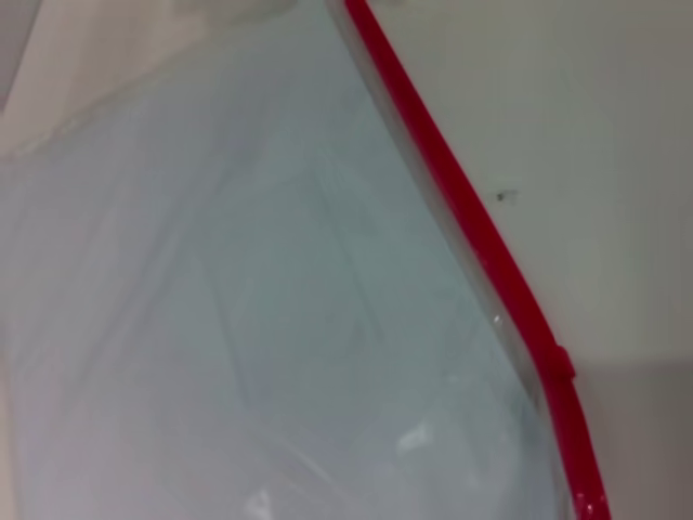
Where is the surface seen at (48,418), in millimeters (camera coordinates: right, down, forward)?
(-135, 73, 310)

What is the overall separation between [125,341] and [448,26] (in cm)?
20.9

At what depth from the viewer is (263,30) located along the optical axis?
0.352 metres

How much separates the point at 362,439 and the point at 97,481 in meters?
0.123

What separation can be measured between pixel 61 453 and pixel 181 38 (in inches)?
8.97

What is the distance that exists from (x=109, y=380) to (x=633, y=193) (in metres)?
0.235

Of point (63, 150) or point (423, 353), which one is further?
point (63, 150)

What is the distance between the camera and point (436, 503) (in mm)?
230

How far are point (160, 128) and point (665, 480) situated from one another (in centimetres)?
28.2

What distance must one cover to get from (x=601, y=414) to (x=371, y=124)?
15.7 centimetres

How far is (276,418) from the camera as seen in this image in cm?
26.6

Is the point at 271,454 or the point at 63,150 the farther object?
the point at 63,150

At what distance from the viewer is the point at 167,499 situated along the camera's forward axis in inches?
10.70

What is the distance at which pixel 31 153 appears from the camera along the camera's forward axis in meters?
0.386

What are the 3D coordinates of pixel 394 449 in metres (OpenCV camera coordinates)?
(0.020, 0.068, 0.242)

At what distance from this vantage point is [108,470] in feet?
0.942

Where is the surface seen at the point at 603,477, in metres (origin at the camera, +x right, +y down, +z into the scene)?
(0.085, 0.069, 0.213)

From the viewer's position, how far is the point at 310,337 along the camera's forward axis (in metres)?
0.272

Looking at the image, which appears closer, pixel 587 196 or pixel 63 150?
pixel 587 196

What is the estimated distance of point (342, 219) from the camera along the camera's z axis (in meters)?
0.287

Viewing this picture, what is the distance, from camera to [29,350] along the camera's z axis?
33.0cm
